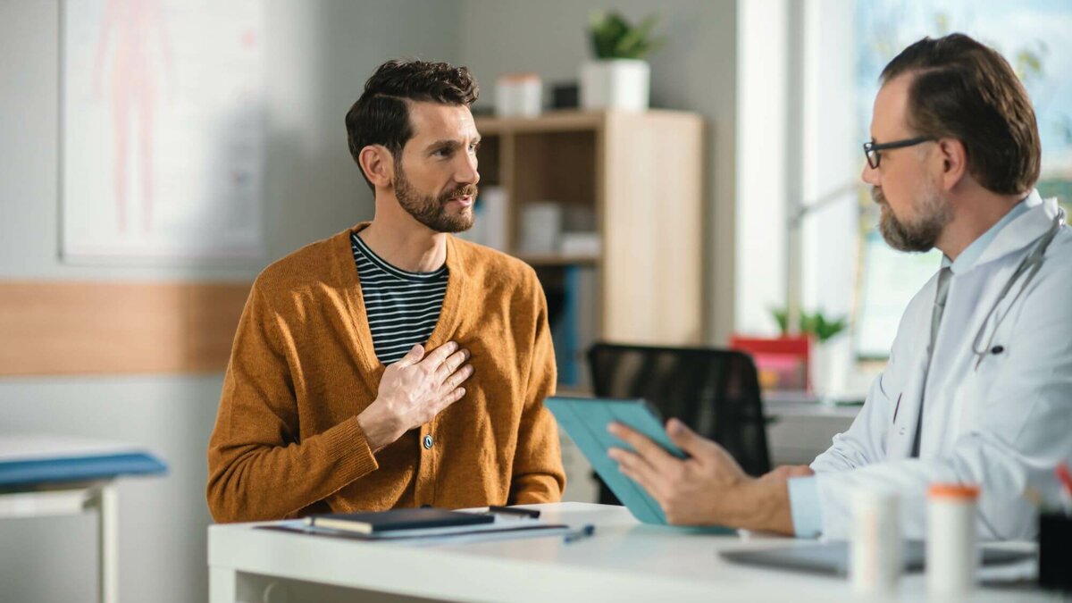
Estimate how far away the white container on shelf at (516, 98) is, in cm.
446.1
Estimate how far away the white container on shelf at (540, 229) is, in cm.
448.0
